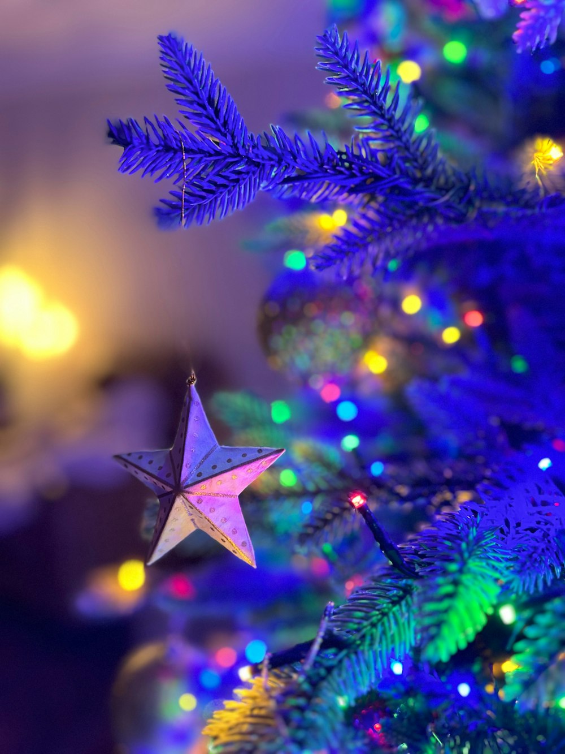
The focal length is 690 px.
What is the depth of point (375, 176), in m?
0.281
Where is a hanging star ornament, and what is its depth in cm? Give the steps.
Location: (200, 484)
Edges: (187, 380), (237, 556)
Apparent size = √((237 - 187)² + (556 - 380)²) = 183 px
Actual size ≈ 8.0 cm
Depth = focal length × actual size / apparent size = 690 × 8.0 / 183 = 30.2 cm
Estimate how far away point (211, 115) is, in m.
0.256
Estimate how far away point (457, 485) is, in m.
0.332
